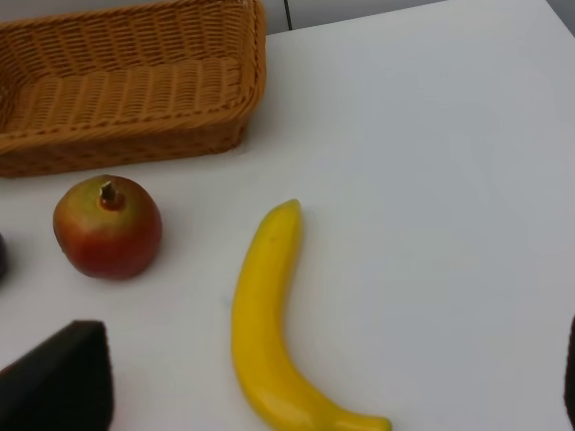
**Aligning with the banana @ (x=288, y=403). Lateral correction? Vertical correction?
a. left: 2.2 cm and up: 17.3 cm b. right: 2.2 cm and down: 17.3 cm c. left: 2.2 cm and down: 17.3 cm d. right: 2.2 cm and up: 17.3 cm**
c

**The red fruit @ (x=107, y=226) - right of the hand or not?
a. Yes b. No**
b

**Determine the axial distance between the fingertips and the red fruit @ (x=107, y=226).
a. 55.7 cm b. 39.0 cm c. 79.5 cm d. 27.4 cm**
d

